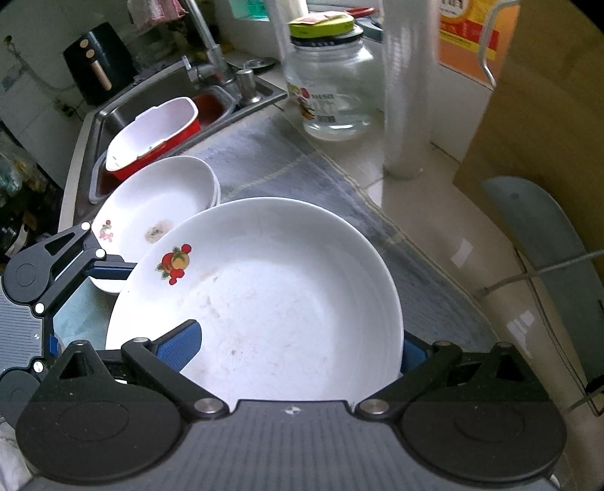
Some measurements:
<question>Quick one: depth of pixel (86, 163)?</question>
<answer>approximately 50.2 cm</answer>
<question>Quick one: depth of pixel (392, 248)?</question>
<answer>approximately 23.9 cm</answer>
<question>Quick one: depth of pixel (219, 162)?</question>
<answer>approximately 35.0 cm</answer>
<question>Quick one: depth of pixel (525, 167)?</question>
<answer>approximately 13.1 cm</answer>
